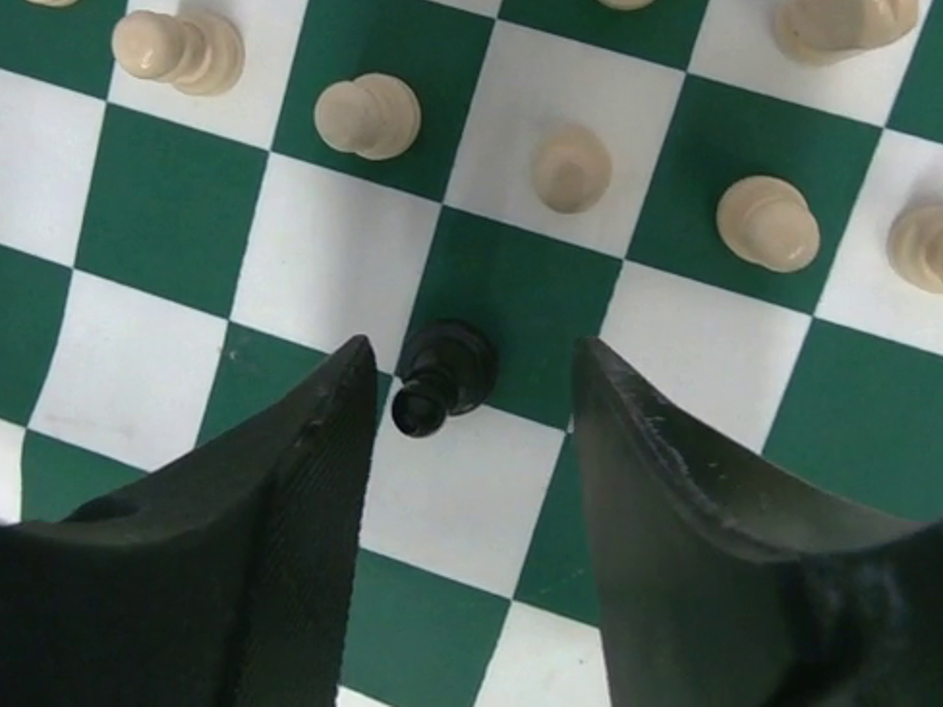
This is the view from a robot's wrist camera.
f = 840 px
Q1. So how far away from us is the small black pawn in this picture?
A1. around 158 mm

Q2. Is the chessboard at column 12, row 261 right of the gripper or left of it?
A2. left

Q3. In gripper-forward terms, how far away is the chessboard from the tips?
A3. around 33 mm

